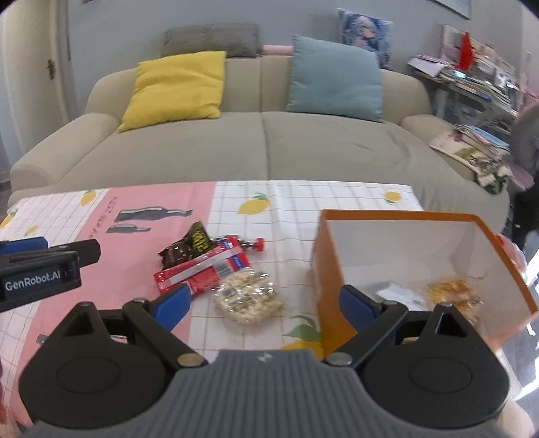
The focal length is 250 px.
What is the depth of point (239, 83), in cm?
106.0
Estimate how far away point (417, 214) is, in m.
0.319
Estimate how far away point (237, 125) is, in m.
0.883
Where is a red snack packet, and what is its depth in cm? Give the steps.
Position in the image: (204, 271)
Endpoints: (194, 258), (209, 288)
Size in pixels = √((209 - 194)² + (288 - 258)²) = 34 px
True size ≈ 4.9 cm
Distance from the camera = focal length · true size / size in pixels = 250 · 4.9 / 34 = 36.0 cm
